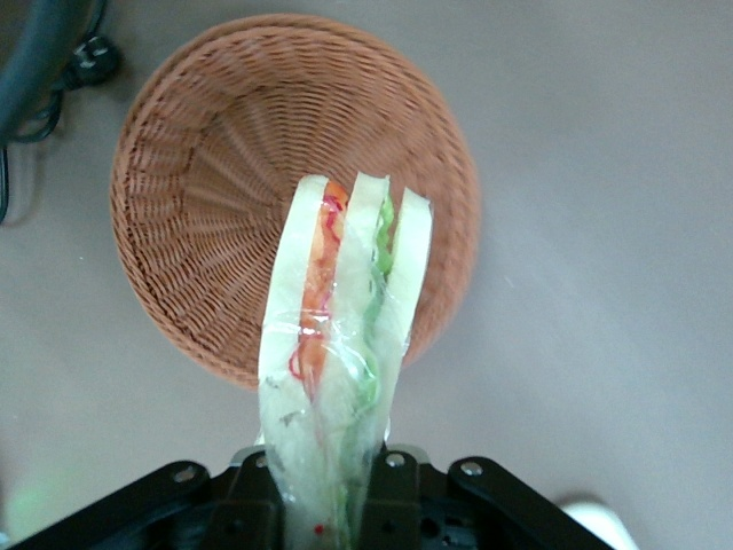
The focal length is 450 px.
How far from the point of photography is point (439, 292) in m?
0.34

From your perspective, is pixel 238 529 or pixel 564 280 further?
pixel 564 280

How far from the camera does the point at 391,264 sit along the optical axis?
137mm

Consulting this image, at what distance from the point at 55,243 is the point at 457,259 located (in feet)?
1.29

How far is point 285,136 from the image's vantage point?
372 mm

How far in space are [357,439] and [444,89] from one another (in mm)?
317

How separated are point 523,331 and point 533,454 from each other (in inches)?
4.79

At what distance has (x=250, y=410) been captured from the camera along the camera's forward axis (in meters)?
0.45

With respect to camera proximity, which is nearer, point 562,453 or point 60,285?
point 562,453

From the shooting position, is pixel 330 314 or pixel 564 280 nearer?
pixel 330 314

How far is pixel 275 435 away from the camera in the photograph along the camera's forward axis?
0.375 ft

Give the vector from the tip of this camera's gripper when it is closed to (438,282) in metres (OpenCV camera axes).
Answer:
(0.064, -0.051, 0.176)

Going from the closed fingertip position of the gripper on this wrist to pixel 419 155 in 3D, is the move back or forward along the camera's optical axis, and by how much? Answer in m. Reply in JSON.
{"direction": "forward", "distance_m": 0.185}

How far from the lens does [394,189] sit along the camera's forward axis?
36.3cm

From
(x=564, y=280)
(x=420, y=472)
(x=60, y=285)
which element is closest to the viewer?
(x=420, y=472)

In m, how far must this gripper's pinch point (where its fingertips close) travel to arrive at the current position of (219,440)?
0.35

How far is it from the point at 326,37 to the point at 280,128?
8.7 cm

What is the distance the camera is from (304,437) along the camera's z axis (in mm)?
113

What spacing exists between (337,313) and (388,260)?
0.02m

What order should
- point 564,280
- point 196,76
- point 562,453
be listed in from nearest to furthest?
1. point 196,76
2. point 564,280
3. point 562,453

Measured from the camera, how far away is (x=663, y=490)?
40.5 centimetres

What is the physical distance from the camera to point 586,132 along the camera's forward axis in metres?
0.35

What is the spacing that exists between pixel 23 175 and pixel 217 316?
24.0 centimetres

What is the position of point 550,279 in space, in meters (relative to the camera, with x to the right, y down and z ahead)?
(0.154, -0.002, 0.378)

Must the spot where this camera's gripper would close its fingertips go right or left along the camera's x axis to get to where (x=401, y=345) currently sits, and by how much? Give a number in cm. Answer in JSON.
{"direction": "right", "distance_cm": 2.1}

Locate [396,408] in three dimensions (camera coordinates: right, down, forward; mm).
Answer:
(26, 121, 423)

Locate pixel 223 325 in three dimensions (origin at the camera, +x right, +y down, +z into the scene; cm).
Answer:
(-13.2, 4.1, 40.1)
